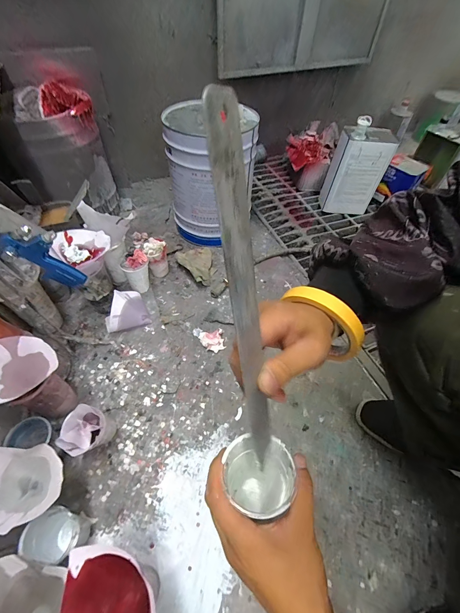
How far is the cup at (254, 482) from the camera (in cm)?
30.8
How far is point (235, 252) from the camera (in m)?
0.187
